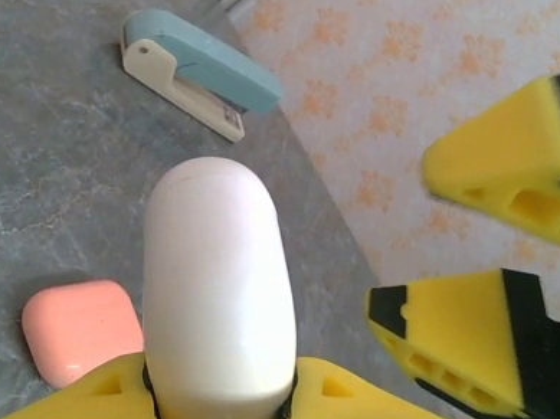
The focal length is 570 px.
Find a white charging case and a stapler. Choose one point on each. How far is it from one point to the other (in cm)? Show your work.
White charging case: pixel (212, 284), depth: about 7.2 cm
Stapler: pixel (196, 74), depth: about 46.3 cm
Gap across the image: about 10.3 cm
Depth gap = 46.3 - 7.2 = 39.1 cm
Total distance = sqrt(gap across the image^2 + depth gap^2) = sqrt(10.3^2 + 39.1^2) = 40.4 cm
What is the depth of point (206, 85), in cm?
47.6
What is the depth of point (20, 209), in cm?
28.5
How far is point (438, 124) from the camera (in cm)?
67.3
